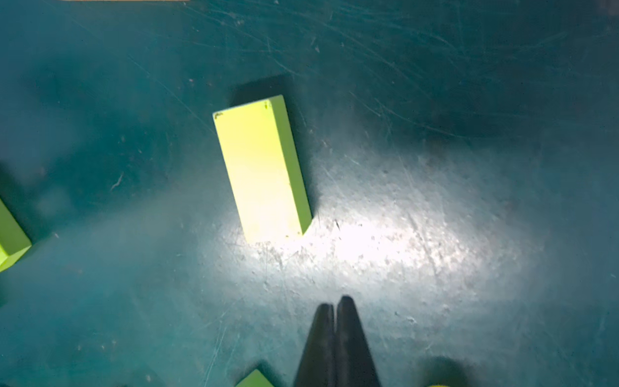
Prompt: What's the depth to the point at column 43, row 284 (millimetres)?
Response: 248 millimeters.

Prompt: From the camera's point of view, which is nearer: the point at column 605, row 229 or the point at column 182, row 24?
Response: The point at column 605, row 229.

Prompt: camera to the point at column 569, row 136 distance pls
(in millimetres)
Response: 123 millimeters.

Prompt: Tell which is farther away: the point at column 400, row 101 or the point at column 154, row 182.
Response: The point at column 154, row 182.

Prompt: How far does the point at column 289, row 36 lie from the point of view of this shot (millimetres)?
Response: 141 millimeters.

